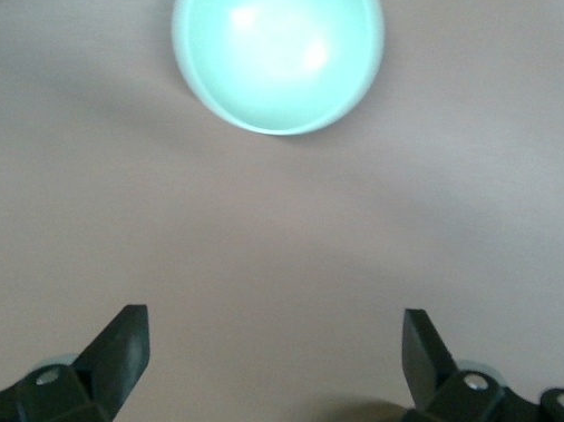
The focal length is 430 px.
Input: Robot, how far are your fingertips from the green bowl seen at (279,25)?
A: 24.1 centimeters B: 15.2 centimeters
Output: A
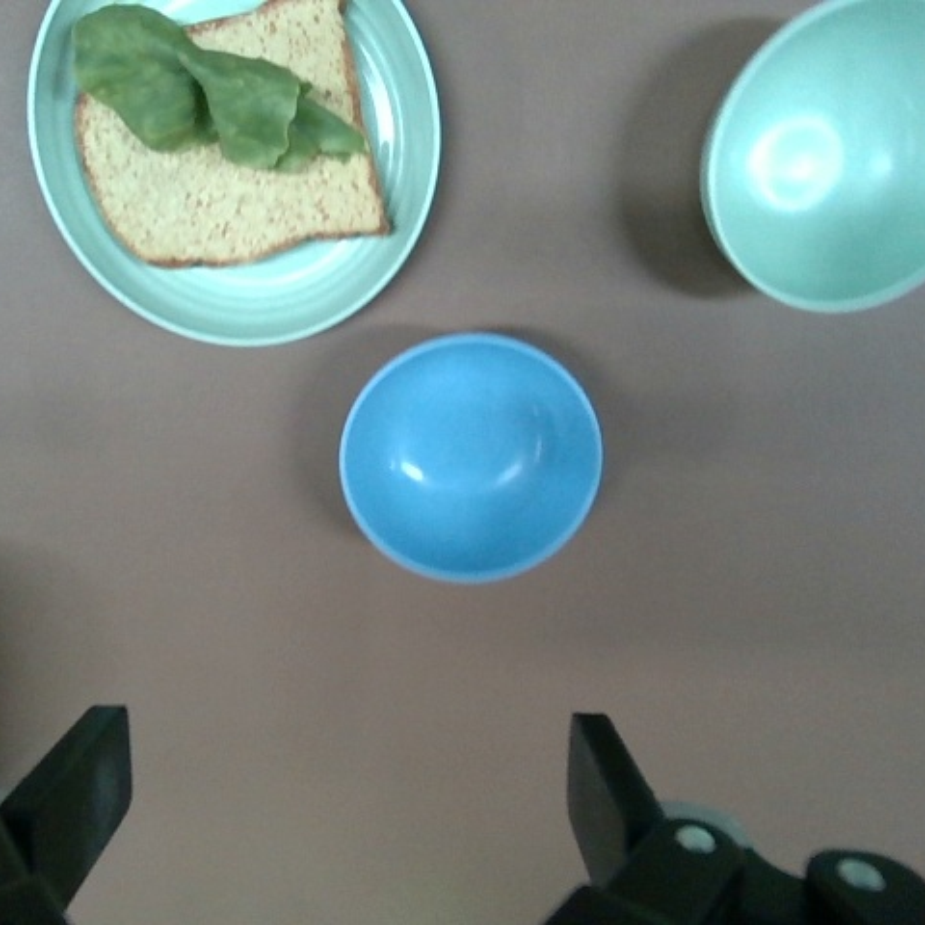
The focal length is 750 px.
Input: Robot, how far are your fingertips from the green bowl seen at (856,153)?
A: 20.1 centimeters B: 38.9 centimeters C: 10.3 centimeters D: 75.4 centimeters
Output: B
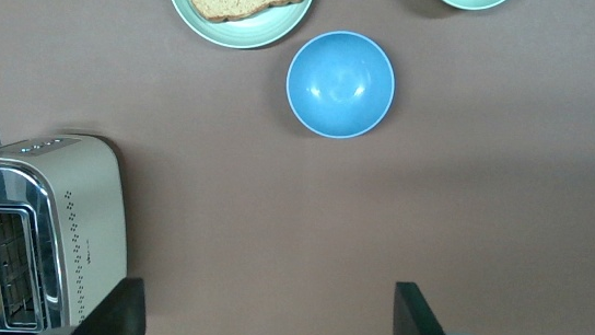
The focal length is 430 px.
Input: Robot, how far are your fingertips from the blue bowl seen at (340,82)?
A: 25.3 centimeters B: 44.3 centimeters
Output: B
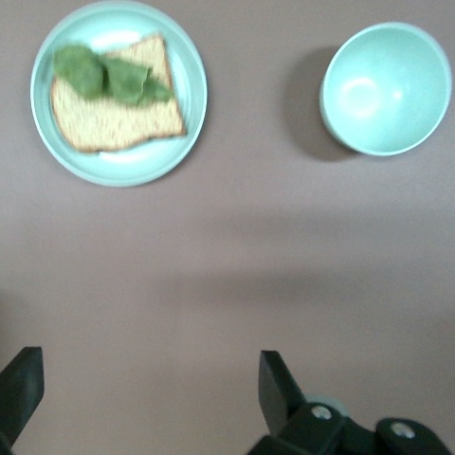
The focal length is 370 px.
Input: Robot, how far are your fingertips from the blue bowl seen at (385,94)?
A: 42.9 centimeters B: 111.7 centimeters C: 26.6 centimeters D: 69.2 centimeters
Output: A
